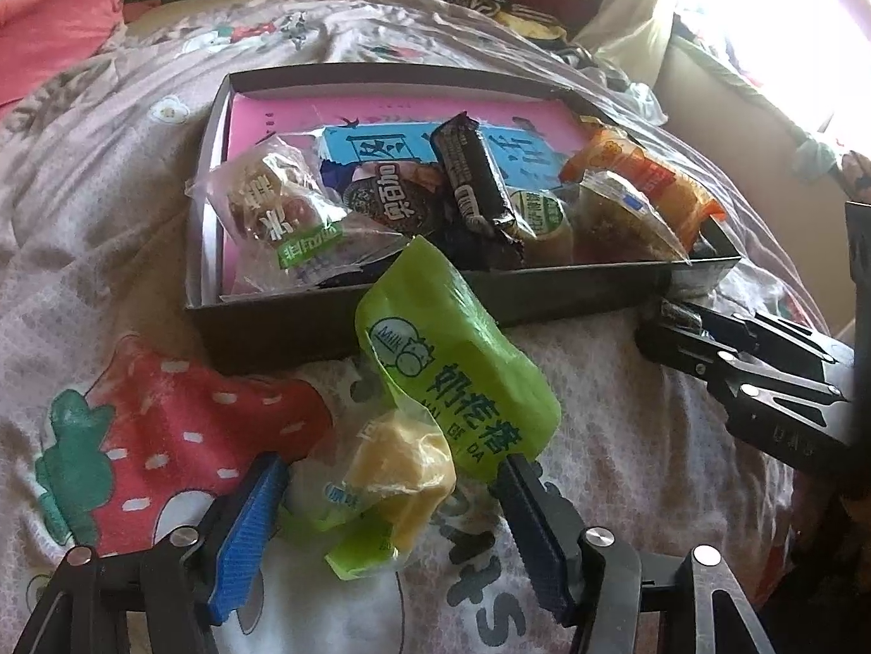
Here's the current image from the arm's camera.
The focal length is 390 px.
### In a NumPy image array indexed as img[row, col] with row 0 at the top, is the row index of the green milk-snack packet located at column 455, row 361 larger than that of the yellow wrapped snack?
no

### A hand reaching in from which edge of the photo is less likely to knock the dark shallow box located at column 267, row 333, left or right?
right

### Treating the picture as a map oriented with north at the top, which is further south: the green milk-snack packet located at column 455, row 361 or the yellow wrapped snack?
the yellow wrapped snack

